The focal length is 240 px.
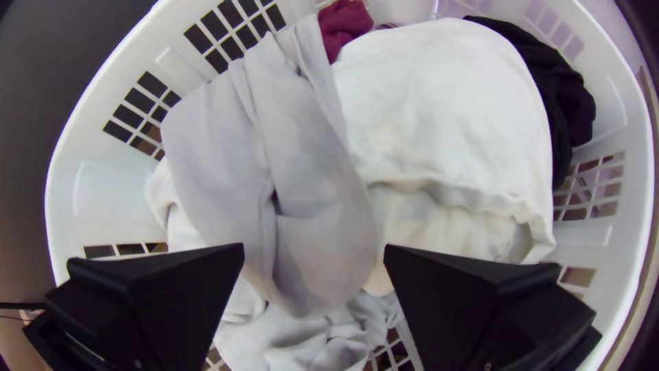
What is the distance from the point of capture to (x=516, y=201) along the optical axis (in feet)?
0.337

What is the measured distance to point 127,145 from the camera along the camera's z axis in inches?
7.76

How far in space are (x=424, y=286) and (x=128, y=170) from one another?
290mm

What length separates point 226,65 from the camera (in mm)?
222

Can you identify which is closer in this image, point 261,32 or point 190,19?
point 190,19

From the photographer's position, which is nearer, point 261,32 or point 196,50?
point 196,50

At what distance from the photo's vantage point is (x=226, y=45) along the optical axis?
0.665ft

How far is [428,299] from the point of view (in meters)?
0.070

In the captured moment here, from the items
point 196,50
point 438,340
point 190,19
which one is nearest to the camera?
point 438,340

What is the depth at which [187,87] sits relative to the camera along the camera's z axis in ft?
0.682

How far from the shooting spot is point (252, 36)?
0.214 metres

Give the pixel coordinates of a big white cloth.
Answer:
[446, 95]

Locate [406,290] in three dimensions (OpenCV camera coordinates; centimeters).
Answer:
(3.9, 4.2, 8.7)

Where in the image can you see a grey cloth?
(268, 151)

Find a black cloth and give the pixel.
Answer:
(548, 82)

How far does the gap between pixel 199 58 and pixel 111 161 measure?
0.148 meters

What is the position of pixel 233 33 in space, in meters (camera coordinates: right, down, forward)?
(-0.082, -0.163, 0.197)

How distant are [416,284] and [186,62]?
10.10 inches

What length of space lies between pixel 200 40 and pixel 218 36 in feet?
0.066

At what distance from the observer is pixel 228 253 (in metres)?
0.096
